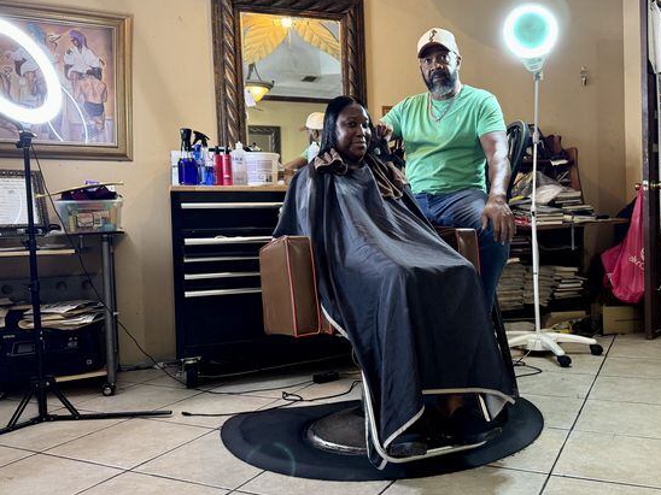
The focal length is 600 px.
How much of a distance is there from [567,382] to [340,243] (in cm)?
140

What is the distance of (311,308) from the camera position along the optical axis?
182cm

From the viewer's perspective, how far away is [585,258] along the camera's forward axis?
424cm

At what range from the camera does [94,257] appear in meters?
3.26

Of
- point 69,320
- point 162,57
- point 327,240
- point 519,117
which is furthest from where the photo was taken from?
point 519,117

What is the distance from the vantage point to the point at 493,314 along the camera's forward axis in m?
2.29

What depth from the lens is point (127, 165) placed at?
329cm

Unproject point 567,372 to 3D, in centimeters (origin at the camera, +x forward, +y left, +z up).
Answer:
(282, -113, -60)

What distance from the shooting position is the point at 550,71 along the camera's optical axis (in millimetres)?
4176

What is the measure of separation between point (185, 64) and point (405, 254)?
85.1 inches

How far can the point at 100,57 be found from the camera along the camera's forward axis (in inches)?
127

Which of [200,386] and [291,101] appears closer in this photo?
[200,386]

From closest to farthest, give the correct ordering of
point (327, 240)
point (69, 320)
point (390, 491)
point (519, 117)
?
point (390, 491), point (327, 240), point (69, 320), point (519, 117)

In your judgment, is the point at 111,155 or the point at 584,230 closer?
the point at 111,155

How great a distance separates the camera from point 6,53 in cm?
307

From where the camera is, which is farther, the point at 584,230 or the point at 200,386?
the point at 584,230

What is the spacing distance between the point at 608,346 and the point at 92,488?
2.84 metres

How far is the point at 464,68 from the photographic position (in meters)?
3.96

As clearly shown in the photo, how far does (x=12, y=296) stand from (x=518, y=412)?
99.6 inches

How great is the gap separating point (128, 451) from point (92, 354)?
100 centimetres

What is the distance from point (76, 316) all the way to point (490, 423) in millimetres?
1956

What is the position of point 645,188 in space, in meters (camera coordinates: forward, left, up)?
(3.52, -1.89, 0.35)

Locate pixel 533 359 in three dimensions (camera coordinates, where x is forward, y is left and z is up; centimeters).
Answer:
(316, -109, -60)
